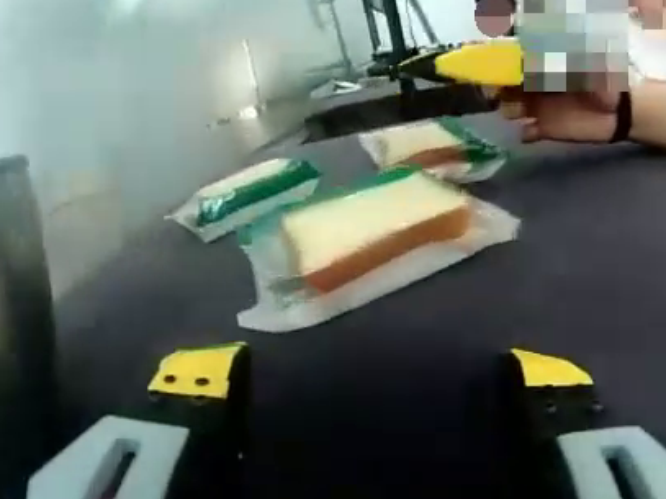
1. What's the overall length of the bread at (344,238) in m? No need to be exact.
0.10
